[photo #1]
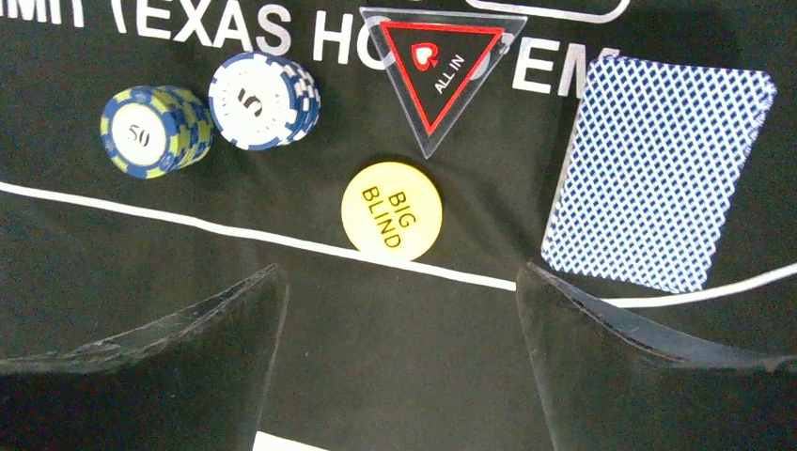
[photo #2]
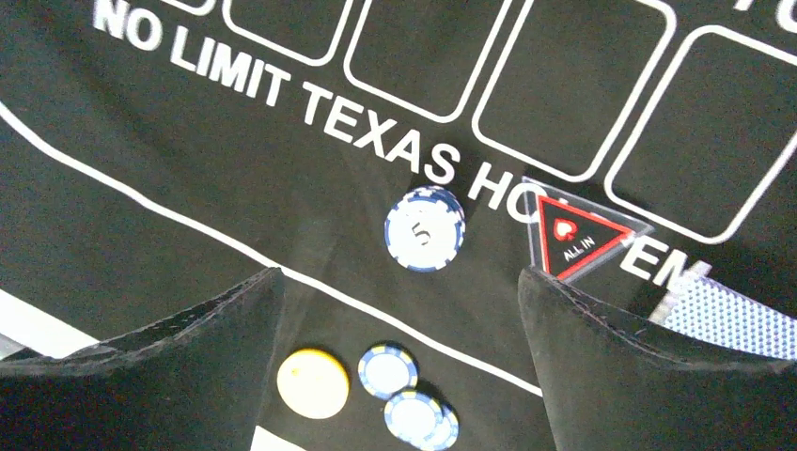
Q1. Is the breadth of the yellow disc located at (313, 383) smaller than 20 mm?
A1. no

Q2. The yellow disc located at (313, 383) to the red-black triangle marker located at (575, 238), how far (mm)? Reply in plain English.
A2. Roughly 194 mm in a straight line.

